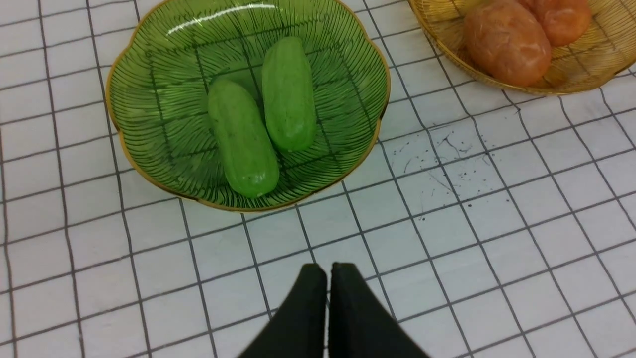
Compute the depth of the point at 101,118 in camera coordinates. 16.7 inches
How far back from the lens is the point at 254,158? 14.3 inches
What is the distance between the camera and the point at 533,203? 16.0 inches
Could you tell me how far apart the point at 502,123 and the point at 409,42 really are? 5.1 inches
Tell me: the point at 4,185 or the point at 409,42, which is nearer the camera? the point at 4,185
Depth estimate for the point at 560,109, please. 17.7 inches
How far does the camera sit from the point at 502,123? 17.3 inches
